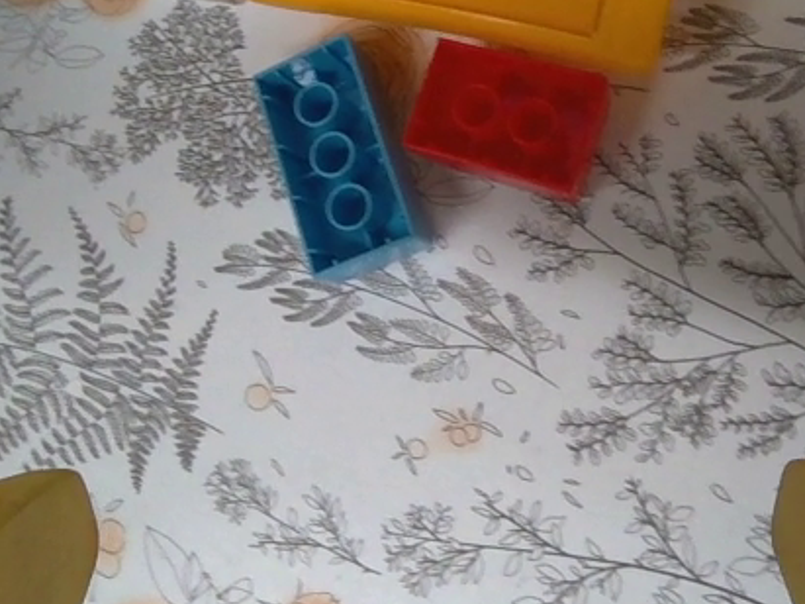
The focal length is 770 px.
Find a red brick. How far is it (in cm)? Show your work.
Pixel: (506, 116)
Edge pixels: (419, 90), (600, 141)
Apparent size = √((600 − 419)² + (141 − 90)²) = 188 px
Real size ≈ 5.0 cm
Depth = focal length × real size / apparent size = 770 × 5.0 / 188 = 20.5 cm
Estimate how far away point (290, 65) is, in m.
0.222
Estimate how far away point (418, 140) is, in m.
0.208
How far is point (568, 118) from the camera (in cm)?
19.8
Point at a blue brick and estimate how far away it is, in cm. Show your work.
Pixel: (341, 155)
Edge pixels: (307, 51), (374, 268)
Apparent size = √((374 − 307)² + (268 − 51)²) = 227 px
Real size ≈ 6.6 cm
Depth = focal length × real size / apparent size = 770 × 6.6 / 227 = 22.4 cm
